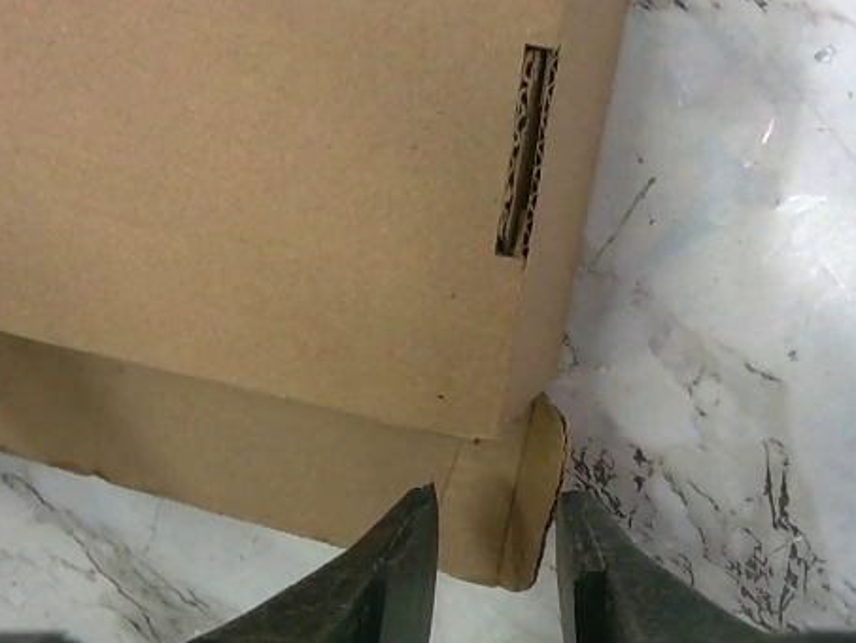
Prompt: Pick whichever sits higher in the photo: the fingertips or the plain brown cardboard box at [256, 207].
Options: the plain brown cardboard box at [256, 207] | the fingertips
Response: the plain brown cardboard box at [256, 207]

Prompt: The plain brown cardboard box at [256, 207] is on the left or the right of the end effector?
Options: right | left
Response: left

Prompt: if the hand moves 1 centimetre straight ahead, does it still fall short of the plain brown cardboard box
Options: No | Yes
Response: Yes

